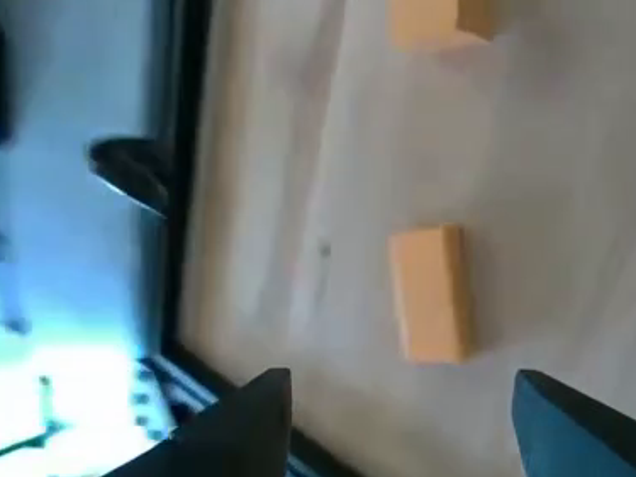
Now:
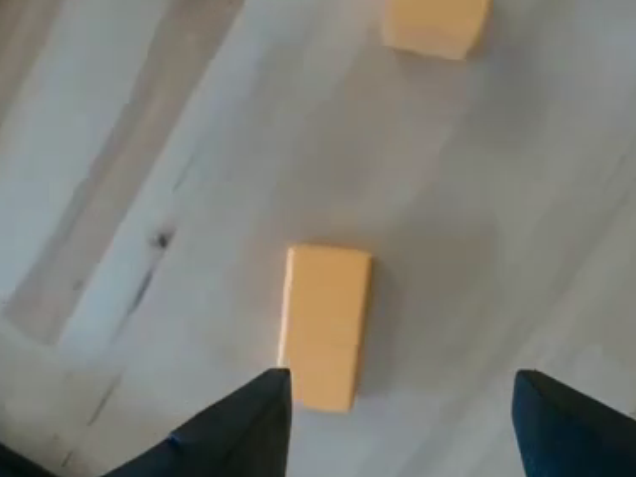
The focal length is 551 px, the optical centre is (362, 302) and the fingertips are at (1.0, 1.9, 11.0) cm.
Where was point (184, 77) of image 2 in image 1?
[314, 131]
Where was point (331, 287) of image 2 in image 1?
[424, 261]
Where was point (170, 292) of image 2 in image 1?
[338, 288]
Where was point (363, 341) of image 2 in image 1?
[466, 298]
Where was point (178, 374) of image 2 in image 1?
[353, 348]
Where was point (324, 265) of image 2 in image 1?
[417, 245]
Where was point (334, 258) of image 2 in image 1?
[423, 237]
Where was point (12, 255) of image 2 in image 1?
[254, 282]
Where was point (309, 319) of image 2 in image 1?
[414, 289]
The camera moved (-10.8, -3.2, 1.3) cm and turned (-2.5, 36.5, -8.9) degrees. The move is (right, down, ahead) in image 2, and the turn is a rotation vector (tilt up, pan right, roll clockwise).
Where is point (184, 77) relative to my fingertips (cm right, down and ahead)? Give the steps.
Match in image 1: (314, 131)
Lens distortion: small
Corrected for the turn = (314, 131) rotated by (2.5, -36.5, 8.9) degrees = (-83, 5)
Disparity in x = -83 - 184 = -267 px
Pixels from centre = -83 - 362 = -445 px
Depth = (focal length * move right - pixels from centre * move ahead) / disparity = (551 * (-10.8) - (-445) * 1.3) / (-267) = (-5950.8 - (-578.5)) / (-267) = -5372.3 / (-267) = 20.1 cm
Right of the camera = (x - centre x) * depth / focal length = (184 - 362) * 20.1 / 551 = -6.5 cm
Down from the camera = (y - centre y) * depth / focal length = (77 - 302) * 20.1 / 551 = -8.2 cm
From the fingertips = (right, down, depth) - fingertips = (-6.5, -8.2, 20.1) - (1.0, 1.9, 11.0) = (-7.5, -10.1, 9.1) cm
If I closed now, would that point be between the fingertips? no
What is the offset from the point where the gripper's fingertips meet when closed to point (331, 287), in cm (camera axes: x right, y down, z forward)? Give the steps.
Match in image 1: (424, 261)
Lens distortion: small
Corrected for the turn = (424, 261) rotated by (2.5, -36.5, 8.9) degrees = (53, 209)
Disparity in x = 53 - 331 = -278 px
Pixels from centre = 53 - 362 = -309 px
Depth = (focal length * move right - pixels from centre * move ahead) / disparity = (551 * (-10.8) - (-309) * 1.3) / (-278) = (-5950.8 - (-401.7)) / (-278) = -5549.1 / (-278) = 20.0 cm
Right of the camera = (x - centre x) * depth / focal length = (331 - 362) * 20.0 / 551 = -1.1 cm
Down from the camera = (y - centre y) * depth / focal length = (287 - 302) * 20.0 / 551 = -0.5 cm
From the fingertips = (right, down, depth) - fingertips = (-1.1, -0.5, 20.0) - (1.0, 1.9, 11.0) = (-2.1, -2.4, 9.0) cm
If I closed now, would that point be between the fingertips? no
